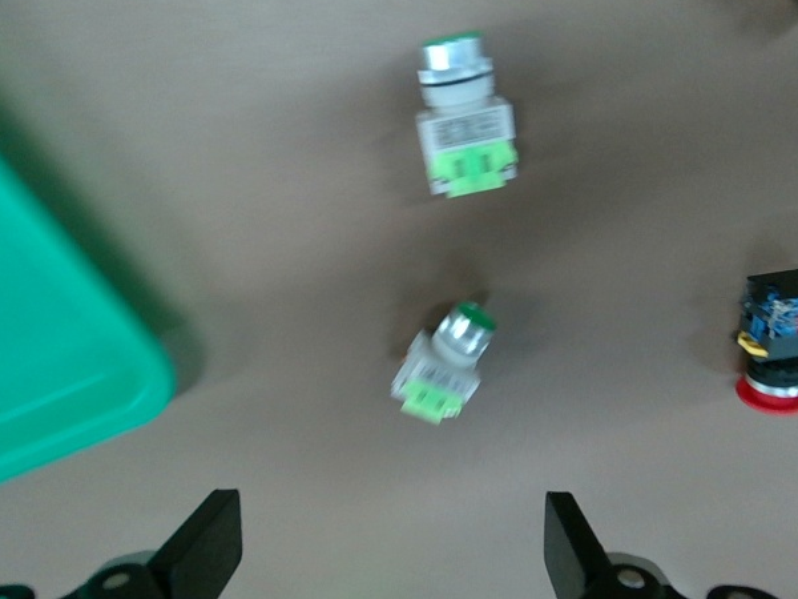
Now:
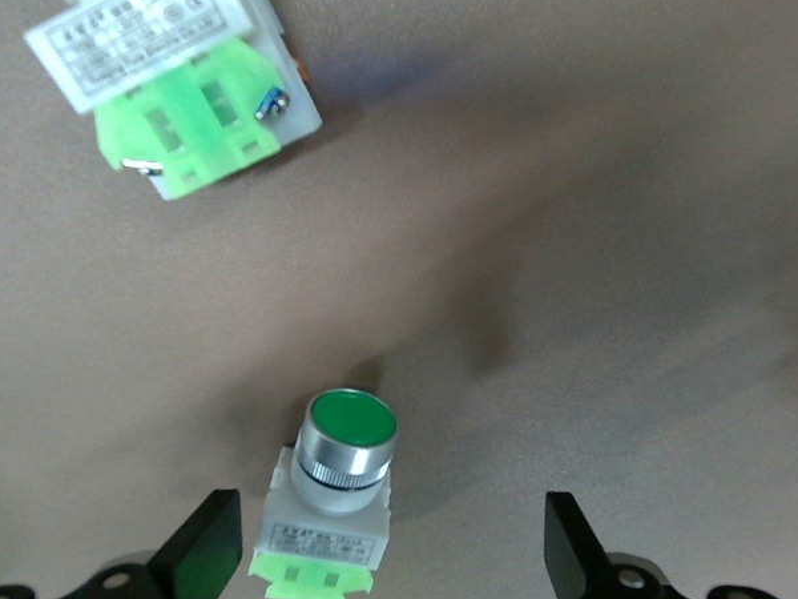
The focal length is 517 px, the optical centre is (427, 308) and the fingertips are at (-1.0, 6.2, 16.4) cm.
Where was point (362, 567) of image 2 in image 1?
[458, 401]
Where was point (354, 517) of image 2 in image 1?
[462, 369]
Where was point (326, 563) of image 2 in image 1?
[440, 394]
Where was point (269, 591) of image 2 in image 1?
[403, 407]
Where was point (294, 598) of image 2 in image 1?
[415, 414]
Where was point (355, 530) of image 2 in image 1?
[462, 376]
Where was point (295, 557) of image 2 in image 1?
[426, 387]
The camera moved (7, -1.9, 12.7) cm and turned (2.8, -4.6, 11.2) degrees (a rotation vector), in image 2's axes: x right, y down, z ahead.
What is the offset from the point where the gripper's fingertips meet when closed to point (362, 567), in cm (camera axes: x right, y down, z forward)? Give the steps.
Match in image 1: (458, 401)
Lens distortion: small
With the camera's turn undone = (458, 401) rotated by (-2.8, 4.6, -11.2) degrees = (521, 416)
Disparity in x = 521 - 362 = 159 px
Pixels from centre = 521 - 427 = 94 px
Depth = (focal length * move right - pixels from centre * move ahead) / disparity = (517 * 7 - 94 * 12.7) / 159 = (3619 - 1193.8) / 159 = 2425.2 / 159 = 15.3 cm
Right of the camera = (x - centre x) * depth / focal length = (362 - 427) * 15.3 / 517 = -1.9 cm
Down from the camera = (y - centre y) * depth / focal length = (567 - 308) * 15.3 / 517 = 7.7 cm
From the fingertips = (right, down, depth) - fingertips = (-1.9, 7.7, 15.3) - (-1.0, 6.2, 16.4) = (-0.9, 1.5, -1.1) cm
Would the fingertips close on that exact spot? maybe
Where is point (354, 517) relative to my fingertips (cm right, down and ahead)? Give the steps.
Match in image 1: (462, 369)
Lens distortion: small
With the camera's turn undone = (462, 369) rotated by (-2.8, 4.6, -11.2) degrees = (518, 383)
Disparity in x = 518 - 354 = 164 px
Pixels from centre = 518 - 427 = 91 px
Depth = (focal length * move right - pixels from centre * move ahead) / disparity = (517 * 7 - 91 * 12.7) / 164 = (3619 - 1155.7) / 164 = 2463.3 / 164 = 15.0 cm
Right of the camera = (x - centre x) * depth / focal length = (354 - 427) * 15.0 / 517 = -2.1 cm
Down from the camera = (y - centre y) * depth / focal length = (517 - 308) * 15.0 / 517 = 6.1 cm
From the fingertips = (right, down, depth) - fingertips = (-2.1, 6.1, 15.0) - (-1.0, 6.2, 16.4) = (-1.1, -0.1, -1.4) cm
Would the fingertips close on that exact spot? yes
